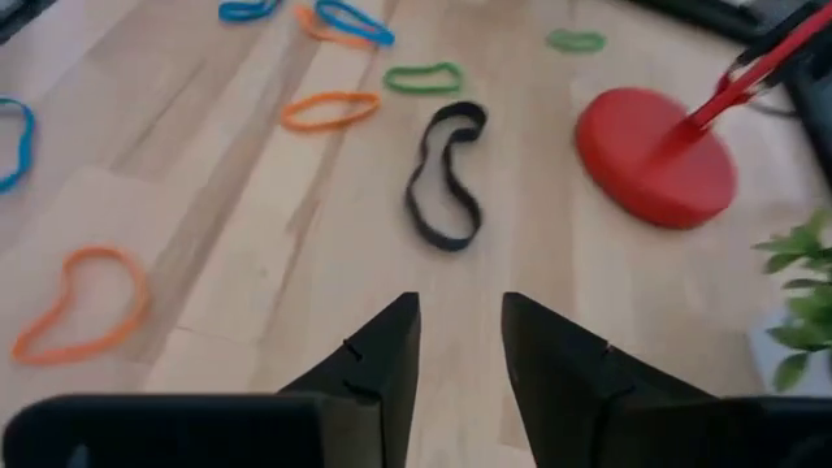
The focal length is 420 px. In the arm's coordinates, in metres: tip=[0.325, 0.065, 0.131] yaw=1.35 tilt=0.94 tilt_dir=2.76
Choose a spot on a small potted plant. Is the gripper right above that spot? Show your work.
Small potted plant: at (793, 338)
Going straight down, the gripper lands at: (379, 406)
Offset right in the picture: about 0.224 m
Offset up in the picture: about 0.036 m
Picture right, in the arm's axes = (cos(yaw), sin(yaw)) = (cos(1.35), sin(1.35)) = (0.219, 0.976)
Picture up, in the arm's axes = (-sin(yaw), cos(yaw)) = (-0.976, 0.219)
Move = offset right * picture right + offset up * picture up = 0.224 * (0.219, 0.976) + 0.036 * (-0.976, 0.219) = (0.014, 0.227) m
Goal = tip + move = (0.325, 0.065) + (0.014, 0.227) = (0.339, 0.292) m
Distance to move = sqrt(0.014^2 + 0.227^2) = 0.227 m
Lined up (within 0.02 m)? 0.227 >= 0.02, so no
